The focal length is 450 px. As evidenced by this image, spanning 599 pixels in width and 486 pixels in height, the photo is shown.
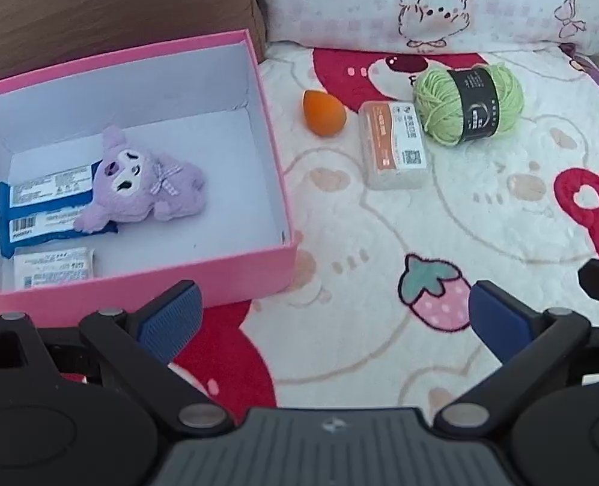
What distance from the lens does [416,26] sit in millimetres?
467

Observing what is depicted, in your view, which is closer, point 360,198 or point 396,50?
point 360,198

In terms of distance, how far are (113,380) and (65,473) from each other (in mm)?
30

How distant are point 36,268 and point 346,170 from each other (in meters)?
0.308

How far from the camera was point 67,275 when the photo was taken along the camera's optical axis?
352 millimetres

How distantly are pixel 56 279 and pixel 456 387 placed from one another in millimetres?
351

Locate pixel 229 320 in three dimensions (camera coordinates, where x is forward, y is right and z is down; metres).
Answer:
(0.372, -0.059, 0.066)

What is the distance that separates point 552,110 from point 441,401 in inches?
14.72

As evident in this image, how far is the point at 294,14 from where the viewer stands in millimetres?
438

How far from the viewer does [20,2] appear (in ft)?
1.002

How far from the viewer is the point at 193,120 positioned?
443 millimetres

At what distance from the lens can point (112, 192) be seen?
0.361 meters

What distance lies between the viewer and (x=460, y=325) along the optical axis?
37.1cm

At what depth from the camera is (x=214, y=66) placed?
15.06 inches

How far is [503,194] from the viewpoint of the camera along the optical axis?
1.400 feet

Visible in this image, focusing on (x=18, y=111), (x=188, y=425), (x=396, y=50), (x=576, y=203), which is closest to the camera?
(x=188, y=425)

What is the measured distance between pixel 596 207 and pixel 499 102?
16.9 centimetres

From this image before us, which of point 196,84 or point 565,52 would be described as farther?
point 565,52

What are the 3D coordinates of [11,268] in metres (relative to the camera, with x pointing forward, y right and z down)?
(0.366, -0.276, 0.034)

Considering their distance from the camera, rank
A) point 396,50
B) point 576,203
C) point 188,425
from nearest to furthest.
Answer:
1. point 188,425
2. point 576,203
3. point 396,50

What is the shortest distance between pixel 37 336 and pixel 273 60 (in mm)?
465

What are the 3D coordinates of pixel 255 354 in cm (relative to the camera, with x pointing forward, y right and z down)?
(36.2, -3.7, 9.3)

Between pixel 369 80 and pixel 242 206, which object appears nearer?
pixel 242 206
